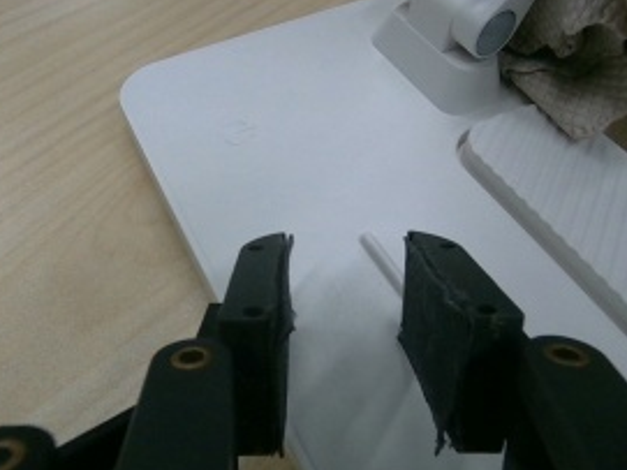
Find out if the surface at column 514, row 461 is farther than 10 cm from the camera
No.

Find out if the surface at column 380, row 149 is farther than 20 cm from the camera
No.

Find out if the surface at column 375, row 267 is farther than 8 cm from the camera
Yes.

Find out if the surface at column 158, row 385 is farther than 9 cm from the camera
No.

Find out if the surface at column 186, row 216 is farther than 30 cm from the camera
No.

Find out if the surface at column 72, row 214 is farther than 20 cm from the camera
No.

